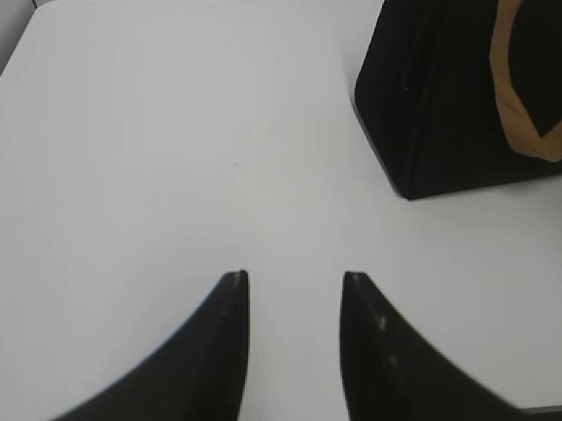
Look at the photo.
1. In the robot's wrist image, does the tool tip move up or down to aim at the bag at [460, 80]?
(A) down (B) up
B
2. Give me the side offset to the bag at [460, 80], measured from the fingertips.
(A) 5.2 inches to the right (B) 5.2 inches to the left
A
3. Looking down the gripper's axis, how far ahead of the tips is the bag at [460, 80]?
(A) 7.8 inches (B) 5.5 inches (C) 3.9 inches (D) 10.9 inches
D
